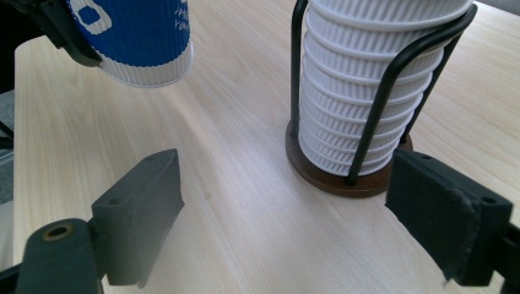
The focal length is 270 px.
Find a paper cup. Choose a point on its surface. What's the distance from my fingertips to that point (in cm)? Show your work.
Where the fingertips would meet: at (280, 162), depth ~ 11.2 cm
Paper cup: at (134, 30), depth ~ 14.4 cm
Forward = object depth - fingertip depth = 14.4 - 11.2 = 3.2 cm
Right of the fingertips ~ -7.7 cm
Down from the fingertips ~ -7.0 cm
Straight-line distance = sqrt(forward**2 + right**2 + down**2) = sqrt(3.2**2 + (-7.7)**2 + (-7.0)**2) = 10.9 cm
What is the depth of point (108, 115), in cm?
29.5
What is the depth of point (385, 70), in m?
0.133
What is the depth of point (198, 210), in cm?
21.7
